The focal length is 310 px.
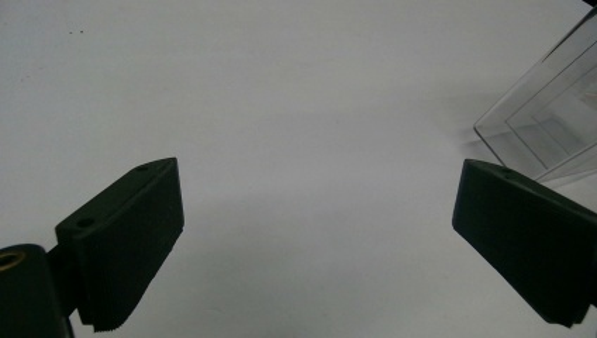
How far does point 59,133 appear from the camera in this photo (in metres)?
0.190

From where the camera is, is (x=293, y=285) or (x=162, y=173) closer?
(x=162, y=173)

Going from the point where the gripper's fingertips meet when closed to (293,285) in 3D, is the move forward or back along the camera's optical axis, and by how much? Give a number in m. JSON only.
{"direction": "forward", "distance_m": 0.052}

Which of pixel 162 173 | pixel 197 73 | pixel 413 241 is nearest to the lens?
pixel 162 173

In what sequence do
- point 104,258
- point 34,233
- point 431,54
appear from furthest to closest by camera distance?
point 431,54, point 34,233, point 104,258

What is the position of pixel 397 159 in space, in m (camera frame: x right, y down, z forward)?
(0.074, -0.007, 0.228)

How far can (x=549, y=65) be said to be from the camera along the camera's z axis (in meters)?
0.182

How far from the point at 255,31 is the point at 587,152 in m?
0.269

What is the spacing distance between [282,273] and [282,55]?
0.192 m

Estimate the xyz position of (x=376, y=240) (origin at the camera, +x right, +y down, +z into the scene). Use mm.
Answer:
(48, 44, 188)

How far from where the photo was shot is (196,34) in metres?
0.269

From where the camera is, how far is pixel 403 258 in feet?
0.604

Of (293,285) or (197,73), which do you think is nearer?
(293,285)

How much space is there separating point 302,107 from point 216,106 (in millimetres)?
65

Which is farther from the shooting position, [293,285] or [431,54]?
[431,54]

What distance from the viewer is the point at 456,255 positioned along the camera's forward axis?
0.191m

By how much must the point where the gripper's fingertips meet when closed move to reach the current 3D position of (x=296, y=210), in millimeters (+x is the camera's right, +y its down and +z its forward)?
(-11, 24, 78)

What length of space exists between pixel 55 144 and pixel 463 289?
0.261 meters

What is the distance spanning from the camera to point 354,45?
0.303 m

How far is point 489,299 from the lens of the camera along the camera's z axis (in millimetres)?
179

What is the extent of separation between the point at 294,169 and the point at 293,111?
54mm

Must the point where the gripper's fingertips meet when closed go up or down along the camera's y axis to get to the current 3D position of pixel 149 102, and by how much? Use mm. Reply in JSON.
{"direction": "up", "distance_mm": 50}

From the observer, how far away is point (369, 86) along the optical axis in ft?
0.891

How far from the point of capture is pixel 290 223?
0.603ft

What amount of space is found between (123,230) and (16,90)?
0.210m

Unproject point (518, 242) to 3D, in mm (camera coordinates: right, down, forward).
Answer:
(57, 19, 79)

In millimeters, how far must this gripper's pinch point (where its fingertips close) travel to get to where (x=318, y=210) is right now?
84
